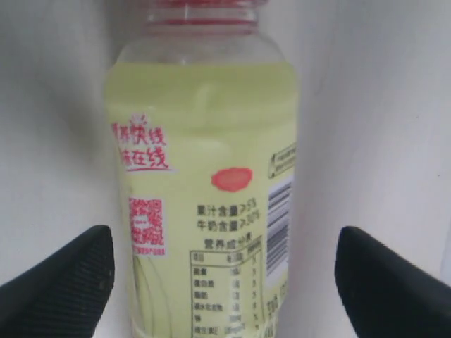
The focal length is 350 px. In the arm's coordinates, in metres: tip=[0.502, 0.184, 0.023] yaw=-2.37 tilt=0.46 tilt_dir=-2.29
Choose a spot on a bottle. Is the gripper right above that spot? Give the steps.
Bottle: pixel (204, 196)
Spot straight below the gripper: (222, 247)
Offset right in the picture ≈ -0.012 m
Offset up in the picture ≈ 0.026 m
Picture right, in the arm's axes = (cos(yaw), sin(yaw)) = (cos(-2.37), sin(-2.37)) = (-0.717, -0.697)
Picture up, in the arm's axes = (-sin(yaw), cos(yaw)) = (0.697, -0.717)
Move = offset right × picture right + offset up × picture up = -0.012 × (-0.717, -0.697) + 0.026 × (0.697, -0.717) = (0.027, -0.010) m
Goal = tip + move = (0.502, 0.184) + (0.027, -0.010) = (0.529, 0.174) m
Distance to move = √(0.027² + (-0.010)²) = 0.029 m
Lined up (within 0.02 m)? 0.029 ≥ 0.02, so no
